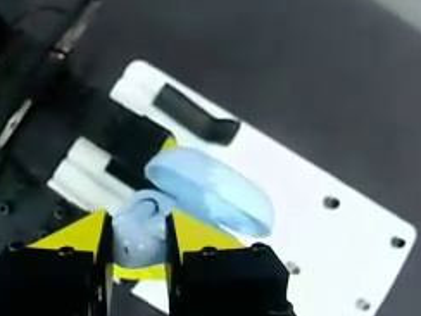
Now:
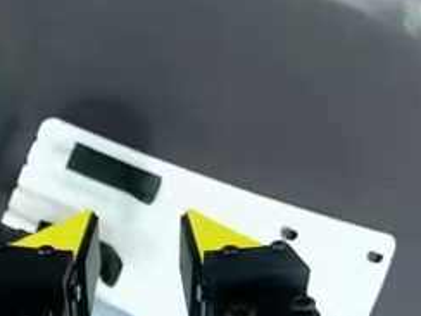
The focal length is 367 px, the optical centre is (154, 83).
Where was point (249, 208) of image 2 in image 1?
[300, 173]
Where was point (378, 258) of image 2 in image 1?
[401, 243]
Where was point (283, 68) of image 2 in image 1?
[344, 58]
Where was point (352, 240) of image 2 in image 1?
[380, 223]
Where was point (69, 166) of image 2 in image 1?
[154, 103]
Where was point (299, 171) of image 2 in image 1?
[345, 150]
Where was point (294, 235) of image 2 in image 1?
[336, 204]
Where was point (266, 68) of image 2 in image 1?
[330, 55]
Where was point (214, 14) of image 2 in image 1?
[293, 1]
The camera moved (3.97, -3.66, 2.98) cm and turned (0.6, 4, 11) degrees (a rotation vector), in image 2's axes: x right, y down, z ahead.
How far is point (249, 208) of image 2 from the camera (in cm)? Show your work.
In image 1: (300, 173)
Lens distortion: too large to triangulate
Depth: about 23.9 cm
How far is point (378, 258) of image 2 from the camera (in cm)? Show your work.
In image 1: (401, 243)
Lens distortion: too large to triangulate
Depth: about 21.8 cm
